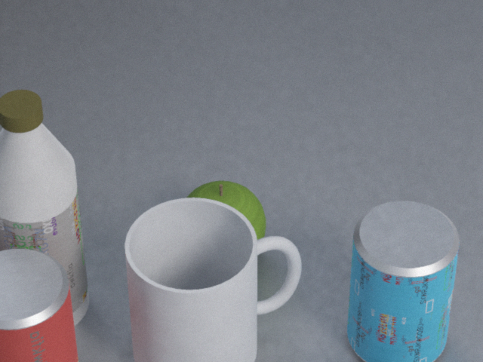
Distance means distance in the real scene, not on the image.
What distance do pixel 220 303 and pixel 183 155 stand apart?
0.271m

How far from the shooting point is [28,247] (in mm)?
1104

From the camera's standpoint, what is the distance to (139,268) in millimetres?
1128

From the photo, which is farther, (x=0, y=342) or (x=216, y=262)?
(x=216, y=262)

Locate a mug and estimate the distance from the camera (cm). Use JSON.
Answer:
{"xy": [199, 261], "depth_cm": 115.8}

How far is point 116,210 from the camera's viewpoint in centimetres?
126.7

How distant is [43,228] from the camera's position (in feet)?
3.589

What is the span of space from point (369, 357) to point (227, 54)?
378 millimetres

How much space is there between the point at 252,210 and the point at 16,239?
0.189 m

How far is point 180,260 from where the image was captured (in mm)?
1156

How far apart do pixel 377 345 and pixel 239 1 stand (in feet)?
1.495

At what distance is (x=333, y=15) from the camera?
1.451 meters

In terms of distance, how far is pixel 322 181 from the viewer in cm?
129.0

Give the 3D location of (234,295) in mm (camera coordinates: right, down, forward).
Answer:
(-5, 78, 1069)

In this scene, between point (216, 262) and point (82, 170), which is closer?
point (216, 262)

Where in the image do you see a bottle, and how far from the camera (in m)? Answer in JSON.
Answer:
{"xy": [40, 192], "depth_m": 1.074}

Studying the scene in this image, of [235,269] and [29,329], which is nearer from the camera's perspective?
[29,329]

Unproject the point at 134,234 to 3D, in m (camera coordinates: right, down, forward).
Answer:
(-0.075, 0.037, 1.099)

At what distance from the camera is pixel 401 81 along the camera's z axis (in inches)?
54.39
